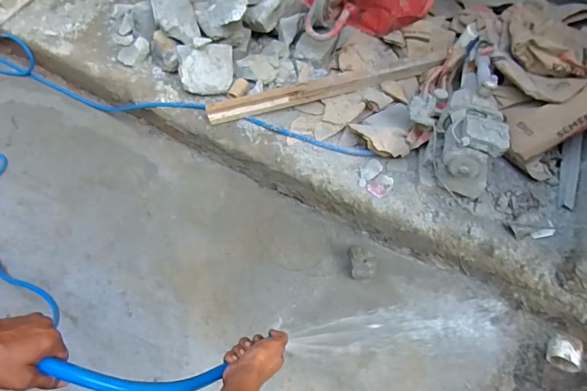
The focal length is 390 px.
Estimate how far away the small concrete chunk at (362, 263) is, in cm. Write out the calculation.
Endpoints: (360, 246), (360, 280)
Physical span ~ 12.6 cm
Apparent span = 280 - 246 = 34 px
Distance = focal length * physical span / apparent span = 390 * 12.6 / 34 = 144.5 cm
